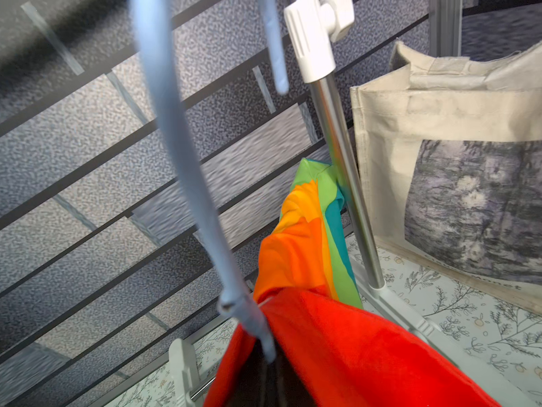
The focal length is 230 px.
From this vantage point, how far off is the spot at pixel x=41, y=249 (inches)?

Approx. 14.1 in.

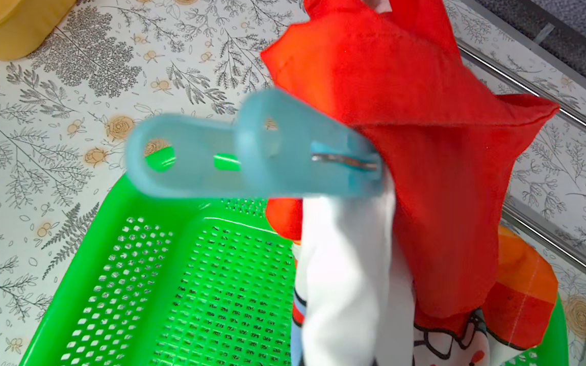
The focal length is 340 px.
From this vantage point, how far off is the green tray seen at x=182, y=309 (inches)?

Approx. 14.2 in.

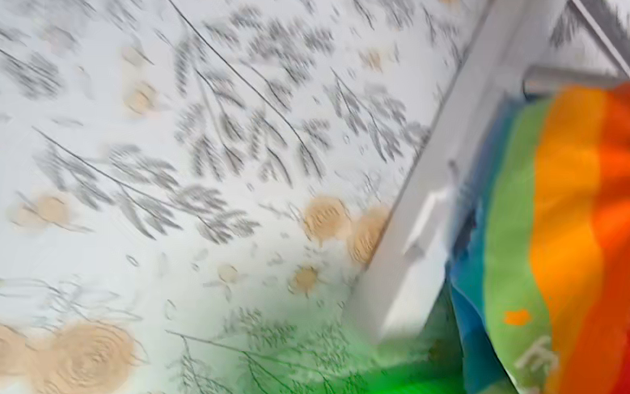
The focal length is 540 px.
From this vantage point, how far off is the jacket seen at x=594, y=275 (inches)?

Approx. 8.3 in.

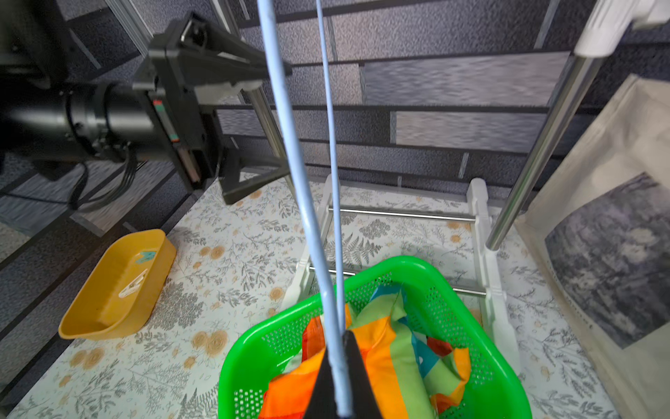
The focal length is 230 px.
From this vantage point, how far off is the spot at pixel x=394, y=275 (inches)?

Approx. 16.7 in.

